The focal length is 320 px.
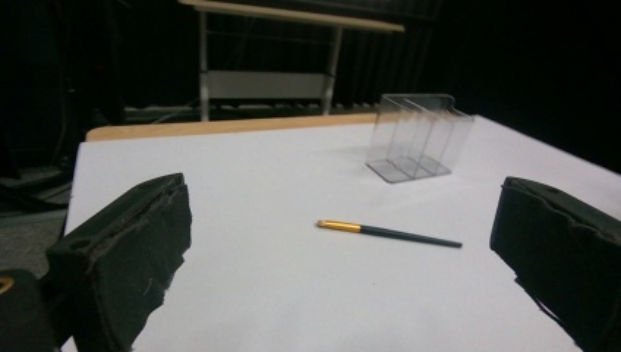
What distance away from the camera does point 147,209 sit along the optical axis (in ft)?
0.231

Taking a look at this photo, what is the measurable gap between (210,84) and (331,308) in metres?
1.695

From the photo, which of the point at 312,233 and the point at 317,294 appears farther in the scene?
the point at 312,233

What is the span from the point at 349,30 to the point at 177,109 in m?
1.354

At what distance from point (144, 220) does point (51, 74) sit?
1.377 meters

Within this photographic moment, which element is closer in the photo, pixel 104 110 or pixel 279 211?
pixel 279 211

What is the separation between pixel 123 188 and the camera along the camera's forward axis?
0.332 metres

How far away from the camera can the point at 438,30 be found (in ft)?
4.978

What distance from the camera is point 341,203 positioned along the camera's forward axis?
36.8cm

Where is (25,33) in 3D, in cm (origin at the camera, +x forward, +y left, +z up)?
(99.6, 89.7, 45.1)

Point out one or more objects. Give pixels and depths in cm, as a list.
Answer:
- brush (388, 233): 32.4 cm

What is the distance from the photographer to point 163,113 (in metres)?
1.957

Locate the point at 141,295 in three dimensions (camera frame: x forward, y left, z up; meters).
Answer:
(0.067, 0.036, -0.025)

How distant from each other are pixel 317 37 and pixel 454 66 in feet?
3.242

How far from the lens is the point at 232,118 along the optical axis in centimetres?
212.1

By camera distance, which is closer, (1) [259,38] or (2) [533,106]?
(2) [533,106]

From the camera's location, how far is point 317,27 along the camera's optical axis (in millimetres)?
2094

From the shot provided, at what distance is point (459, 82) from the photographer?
1516 mm
